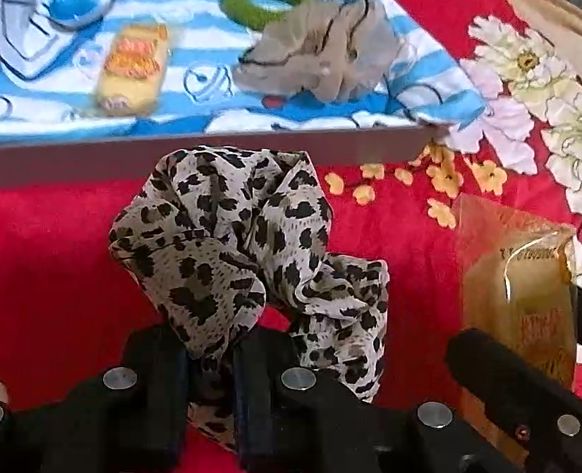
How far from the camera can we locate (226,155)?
116 millimetres

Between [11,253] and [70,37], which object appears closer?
[11,253]

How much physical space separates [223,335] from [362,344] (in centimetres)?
3.8

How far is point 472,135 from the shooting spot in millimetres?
308

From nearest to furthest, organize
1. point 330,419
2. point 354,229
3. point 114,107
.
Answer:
1. point 330,419
2. point 114,107
3. point 354,229

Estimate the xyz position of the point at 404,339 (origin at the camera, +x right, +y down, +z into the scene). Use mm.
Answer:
(62, 56, 226)

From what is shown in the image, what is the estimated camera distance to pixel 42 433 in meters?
0.066

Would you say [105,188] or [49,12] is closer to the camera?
[105,188]

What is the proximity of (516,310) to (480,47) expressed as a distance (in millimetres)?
366

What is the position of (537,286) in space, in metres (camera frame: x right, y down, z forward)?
(0.081, 0.018, 0.126)

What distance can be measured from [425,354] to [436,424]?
16.2cm

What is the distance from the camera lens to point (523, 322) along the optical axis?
0.122 meters

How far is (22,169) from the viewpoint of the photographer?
20.1 centimetres

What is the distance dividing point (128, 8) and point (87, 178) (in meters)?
0.176

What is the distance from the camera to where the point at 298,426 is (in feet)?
0.255

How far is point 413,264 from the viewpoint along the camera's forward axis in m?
0.250

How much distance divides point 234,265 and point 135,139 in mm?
138

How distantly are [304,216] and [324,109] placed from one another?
0.190 m

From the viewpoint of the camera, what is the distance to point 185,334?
93 millimetres

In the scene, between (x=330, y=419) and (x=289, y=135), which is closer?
(x=330, y=419)

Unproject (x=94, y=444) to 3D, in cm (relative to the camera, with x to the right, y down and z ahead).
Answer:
(-3.1, 3.6, 6.2)

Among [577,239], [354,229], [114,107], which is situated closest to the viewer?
[114,107]

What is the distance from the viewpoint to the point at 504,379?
10.8 cm
